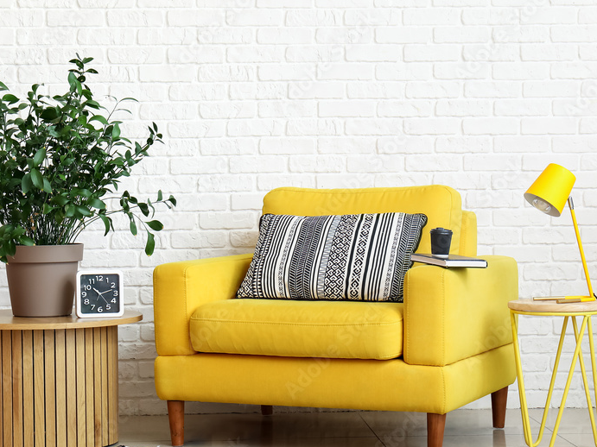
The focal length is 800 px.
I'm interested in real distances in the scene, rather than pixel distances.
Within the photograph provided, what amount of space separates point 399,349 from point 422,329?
0.10 meters

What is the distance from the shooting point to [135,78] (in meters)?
3.39

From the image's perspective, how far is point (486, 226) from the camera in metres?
3.46

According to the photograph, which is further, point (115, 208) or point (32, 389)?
point (115, 208)

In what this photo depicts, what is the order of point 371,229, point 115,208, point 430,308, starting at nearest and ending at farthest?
point 430,308 < point 371,229 < point 115,208

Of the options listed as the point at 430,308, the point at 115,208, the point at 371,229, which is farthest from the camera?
the point at 115,208

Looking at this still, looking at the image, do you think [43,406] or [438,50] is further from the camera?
[438,50]

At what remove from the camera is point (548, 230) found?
3.45 m

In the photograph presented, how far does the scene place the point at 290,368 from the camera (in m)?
2.57

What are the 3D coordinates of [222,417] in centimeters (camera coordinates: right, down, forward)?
(-31, 80, 331)

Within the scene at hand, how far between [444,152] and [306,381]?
135 cm

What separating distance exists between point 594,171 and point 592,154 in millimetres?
71

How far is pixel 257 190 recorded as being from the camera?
3.45m

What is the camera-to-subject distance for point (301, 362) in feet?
8.41

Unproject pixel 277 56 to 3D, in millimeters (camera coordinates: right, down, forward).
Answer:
(-89, -720, 3424)

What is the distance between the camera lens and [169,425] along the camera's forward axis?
116 inches

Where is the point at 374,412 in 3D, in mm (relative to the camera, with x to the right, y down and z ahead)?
(319, 794, 3404)

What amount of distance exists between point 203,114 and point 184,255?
62cm

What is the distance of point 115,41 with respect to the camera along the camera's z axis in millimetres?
3378

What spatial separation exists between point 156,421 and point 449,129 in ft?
5.70

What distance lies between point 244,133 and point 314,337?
1227 millimetres

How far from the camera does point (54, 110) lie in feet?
8.67

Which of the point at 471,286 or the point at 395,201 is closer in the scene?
the point at 471,286
